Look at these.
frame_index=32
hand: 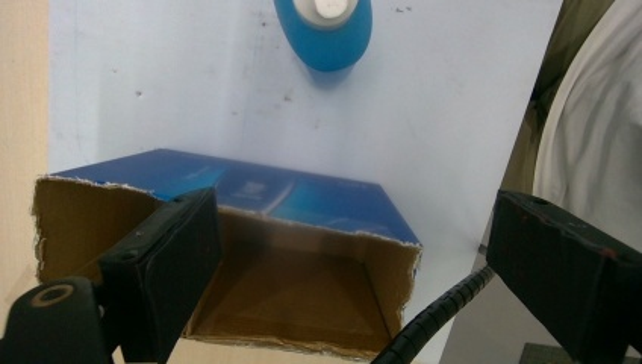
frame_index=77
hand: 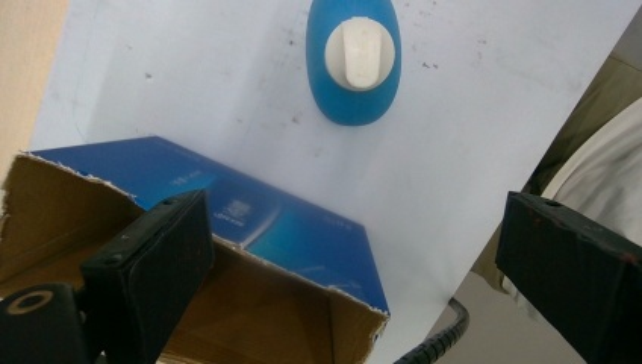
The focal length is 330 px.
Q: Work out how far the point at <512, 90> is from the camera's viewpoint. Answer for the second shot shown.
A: 346 mm
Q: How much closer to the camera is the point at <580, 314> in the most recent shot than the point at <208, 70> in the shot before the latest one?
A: 276 mm
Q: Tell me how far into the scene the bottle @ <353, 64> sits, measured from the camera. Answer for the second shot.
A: 147 mm
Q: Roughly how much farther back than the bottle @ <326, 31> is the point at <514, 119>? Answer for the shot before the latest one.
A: 205 mm
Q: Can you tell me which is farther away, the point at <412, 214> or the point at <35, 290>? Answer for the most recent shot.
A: the point at <412, 214>
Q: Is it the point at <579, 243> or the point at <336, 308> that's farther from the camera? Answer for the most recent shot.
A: the point at <336, 308>
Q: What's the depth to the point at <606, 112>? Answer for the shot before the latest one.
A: 412 mm
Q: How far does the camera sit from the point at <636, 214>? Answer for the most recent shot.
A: 385 mm
